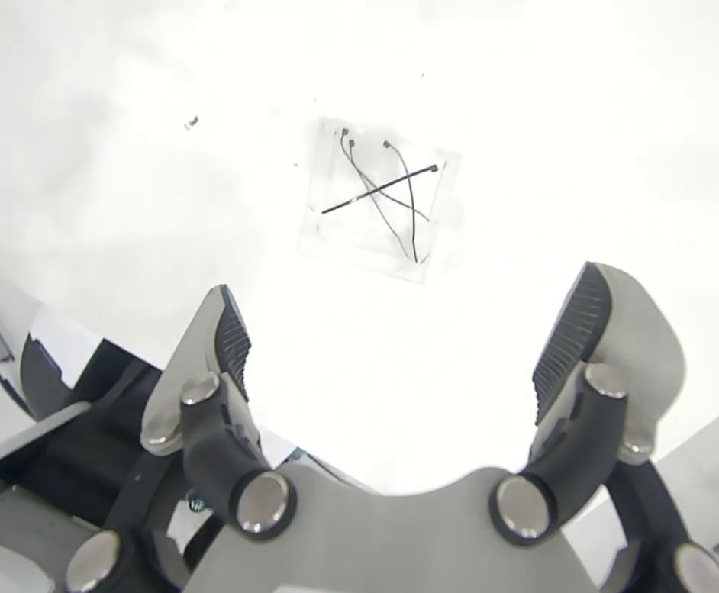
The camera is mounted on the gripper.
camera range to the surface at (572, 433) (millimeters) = 68
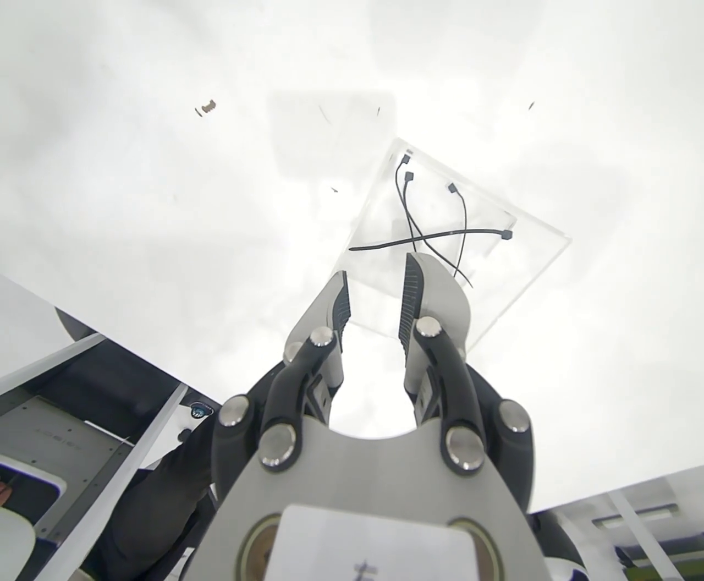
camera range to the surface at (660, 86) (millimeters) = 118
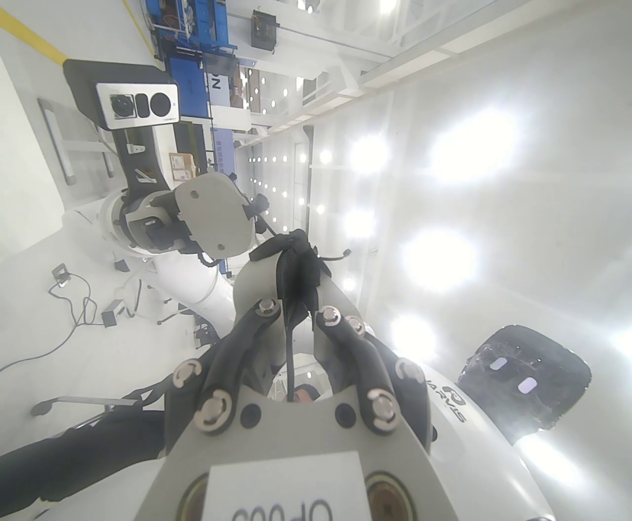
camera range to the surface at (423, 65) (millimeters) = 3800
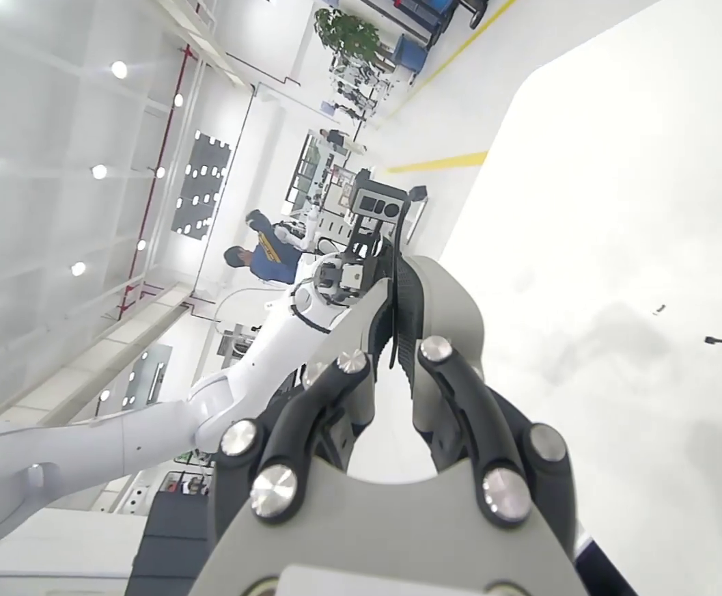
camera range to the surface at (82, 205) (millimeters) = 5157
